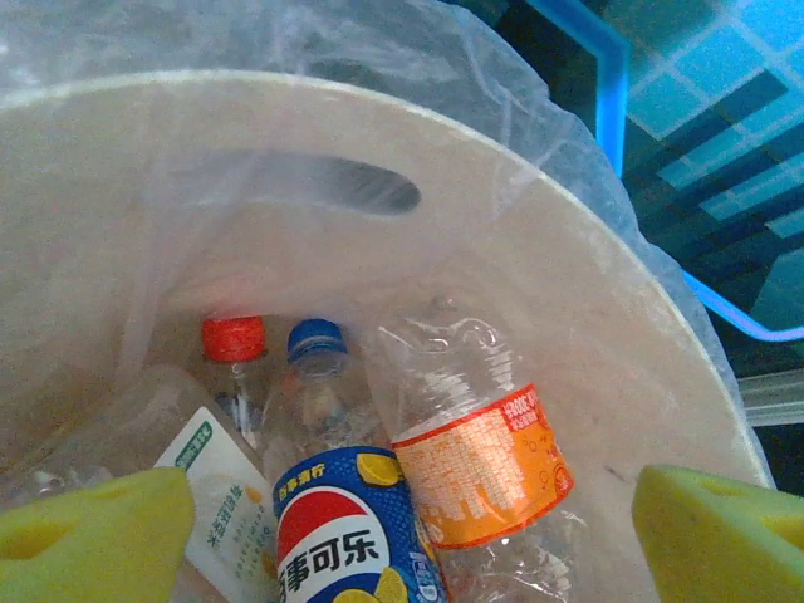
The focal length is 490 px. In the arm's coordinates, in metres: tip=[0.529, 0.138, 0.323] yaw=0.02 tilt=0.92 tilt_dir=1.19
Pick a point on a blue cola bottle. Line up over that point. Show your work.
Blue cola bottle: at (346, 534)
Going straight down, the gripper lands at: (279, 491)
Offset right in the picture ~ 0.017 m
Offset up in the picture ~ -0.013 m
Picture right, in the arm's axes = (cos(yaw), sin(yaw)) = (cos(0.02), sin(0.02)) = (1.000, 0.020)
Picture up, in the arm's axes = (-sin(yaw), cos(yaw)) = (-0.020, 1.000)
Move = offset right * picture right + offset up * picture up = 0.017 * (1.000, 0.020) + (-0.013) * (-0.020, 1.000) = (0.017, -0.013) m
New position = tip + move = (0.529, 0.138) + (0.017, -0.013) = (0.546, 0.125) m
Length of the move = sqrt(0.017**2 + (-0.013)**2) = 0.021 m
Lined up to begin with (within 0.02 m)? 0.021 >= 0.02, so no
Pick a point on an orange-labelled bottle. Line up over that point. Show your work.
Orange-labelled bottle: at (480, 469)
Going straight down, the gripper lands at: (279, 491)
Offset right in the picture ~ 0.056 m
Offset up in the picture ~ 0.007 m
Picture right, in the arm's axes = (cos(yaw), sin(yaw)) = (cos(0.02), sin(0.02)) = (1.000, 0.020)
Picture up, in the arm's axes = (-sin(yaw), cos(yaw)) = (-0.020, 1.000)
Move = offset right * picture right + offset up * picture up = 0.056 * (1.000, 0.020) + 0.007 * (-0.020, 1.000) = (0.056, 0.008) m
New position = tip + move = (0.529, 0.138) + (0.056, 0.008) = (0.585, 0.146) m
Length of the move = sqrt(0.056**2 + 0.008**2) = 0.057 m
Lined up to begin with (within 0.02 m)? 0.057 >= 0.02, so no
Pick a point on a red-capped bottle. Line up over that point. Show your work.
Red-capped bottle: at (235, 341)
Going straight down, the gripper lands at: (279, 491)
Offset right in the picture ~ -0.017 m
Offset up in the picture ~ 0.070 m
Picture right, in the arm's axes = (cos(yaw), sin(yaw)) = (cos(0.02), sin(0.02)) = (1.000, 0.020)
Picture up, in the arm's axes = (-sin(yaw), cos(yaw)) = (-0.020, 1.000)
Move = offset right * picture right + offset up * picture up = -0.017 * (1.000, 0.020) + 0.070 * (-0.020, 1.000) = (-0.018, 0.070) m
New position = tip + move = (0.529, 0.138) + (-0.018, 0.070) = (0.511, 0.208) m
Length of the move = sqrt((-0.018)**2 + 0.070**2) = 0.072 m
Lined up to begin with (within 0.02 m)? 0.072 >= 0.02, so no
